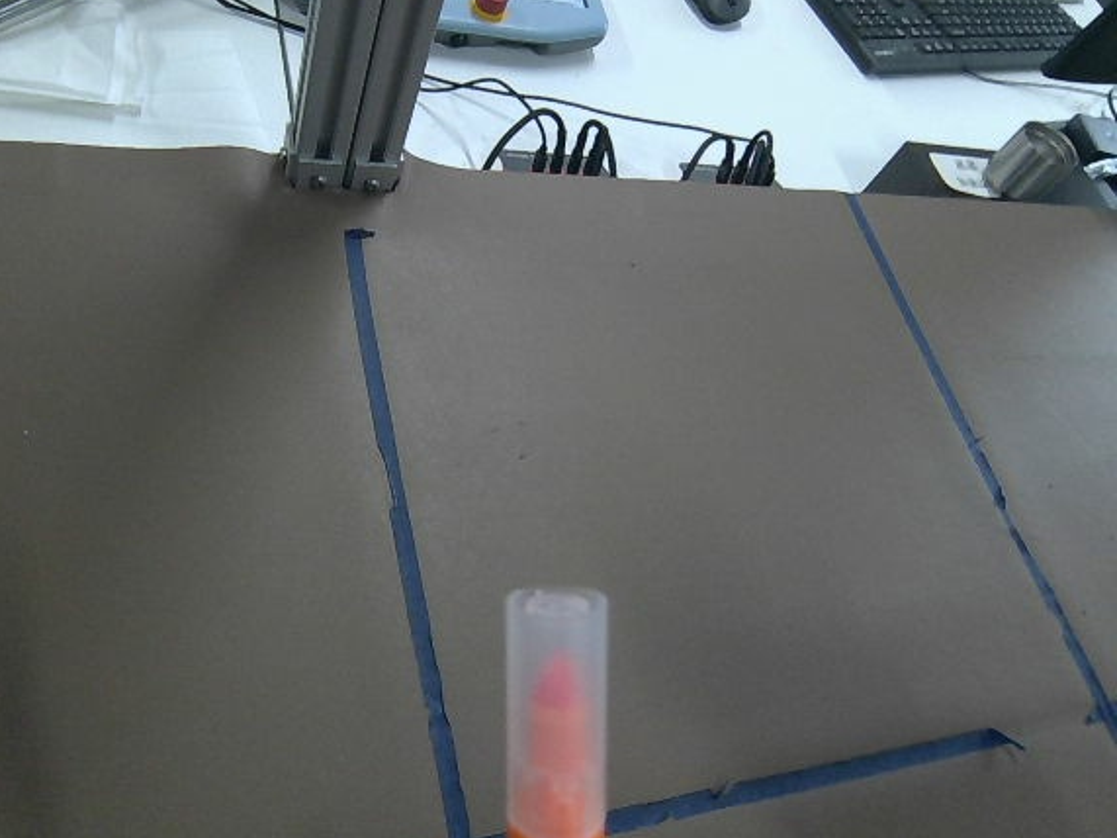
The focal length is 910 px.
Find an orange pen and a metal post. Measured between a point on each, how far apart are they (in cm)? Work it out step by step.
Orange pen: pixel (556, 731), depth ~ 14.1 cm
Metal post: pixel (351, 63), depth ~ 47.5 cm
Offset across the image ~ 24.9 cm
Depth offset = 47.5 - 14.1 = 33.4 cm
Straight-line distance = sqrt(offset across the image**2 + depth offset**2) = sqrt(24.9**2 + 33.4**2) = 41.7 cm
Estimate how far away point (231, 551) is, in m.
0.423
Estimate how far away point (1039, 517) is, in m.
0.590
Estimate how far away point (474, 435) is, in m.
0.496
